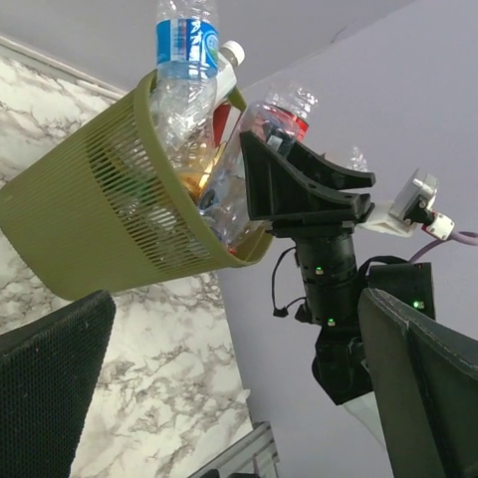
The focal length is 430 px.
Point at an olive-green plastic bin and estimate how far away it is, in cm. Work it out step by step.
Position in the image: (104, 226)
Endpoints: (68, 137), (168, 279)
Apparent size = sqrt((168 - 68)^2 + (279 - 137)^2) = 174 px
Real size: about 20.1 cm
Distance = focal length * real size / apparent size = 430 * 20.1 / 174 = 49.7 cm
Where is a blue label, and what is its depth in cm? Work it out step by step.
Position in the image: (185, 35)
Endpoints: (156, 46), (218, 46)
Apparent size = 218 - 156 = 62 px
Real size: about 6.0 cm
Distance = focal length * real size / apparent size = 430 * 6.0 / 62 = 41.6 cm
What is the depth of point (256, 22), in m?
0.789
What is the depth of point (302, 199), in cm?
38.1
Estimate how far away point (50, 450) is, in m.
0.104
